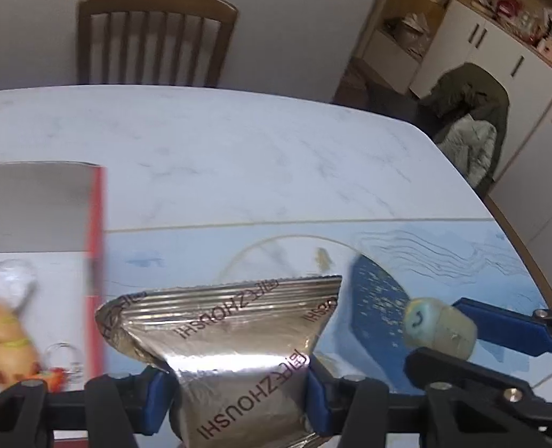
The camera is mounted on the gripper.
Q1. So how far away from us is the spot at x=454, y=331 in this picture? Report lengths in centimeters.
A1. Around 16.1cm.

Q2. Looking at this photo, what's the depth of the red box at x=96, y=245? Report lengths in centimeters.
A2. Around 23.7cm.

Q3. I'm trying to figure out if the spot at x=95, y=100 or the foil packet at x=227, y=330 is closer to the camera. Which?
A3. The foil packet at x=227, y=330.

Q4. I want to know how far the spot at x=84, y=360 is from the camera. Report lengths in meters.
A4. Around 0.274m.

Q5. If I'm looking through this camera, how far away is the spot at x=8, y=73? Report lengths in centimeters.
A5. Around 95.8cm.

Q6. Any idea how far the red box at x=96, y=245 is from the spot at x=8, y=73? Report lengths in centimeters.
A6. Around 111.6cm.

